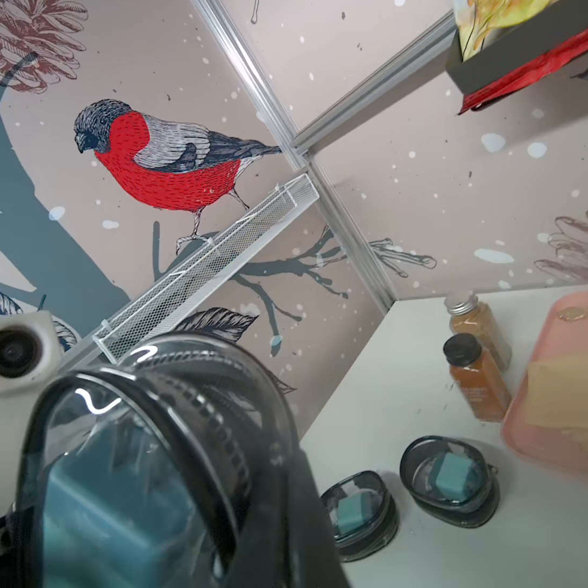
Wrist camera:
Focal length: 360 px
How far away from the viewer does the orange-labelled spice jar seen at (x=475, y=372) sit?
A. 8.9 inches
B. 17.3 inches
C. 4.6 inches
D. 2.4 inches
B
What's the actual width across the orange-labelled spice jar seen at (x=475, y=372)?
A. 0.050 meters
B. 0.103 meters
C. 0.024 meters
A
